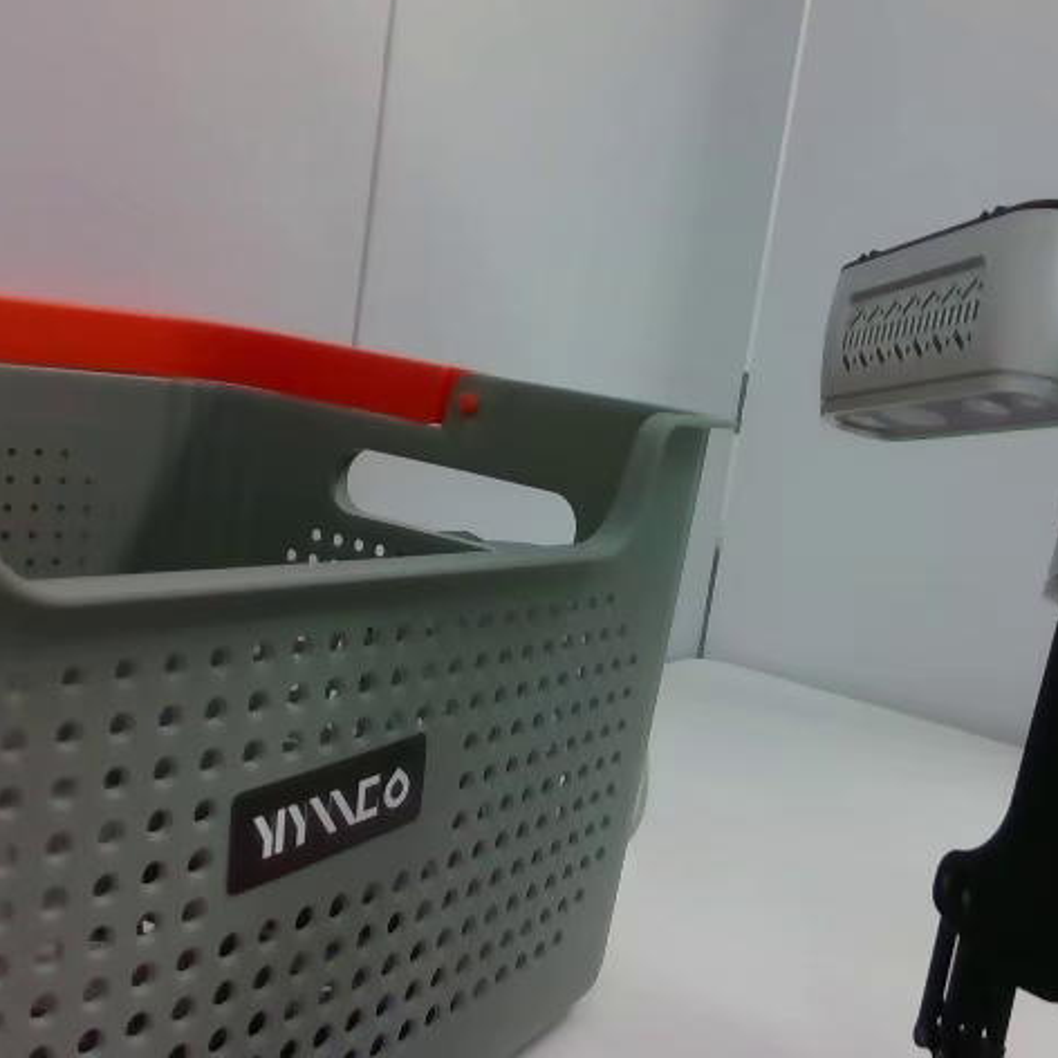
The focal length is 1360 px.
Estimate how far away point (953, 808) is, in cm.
72.5
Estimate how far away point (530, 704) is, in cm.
35.7
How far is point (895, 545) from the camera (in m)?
0.923
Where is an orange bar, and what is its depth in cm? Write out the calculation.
Pixel: (193, 353)
Edge pixels: (188, 379), (196, 321)
Apparent size = sqrt((196 - 188)^2 + (379 - 321)^2) = 59 px
Real size: about 2.3 cm
Distance = focal length * real size / apparent size = 1360 * 2.3 / 59 = 53.0 cm
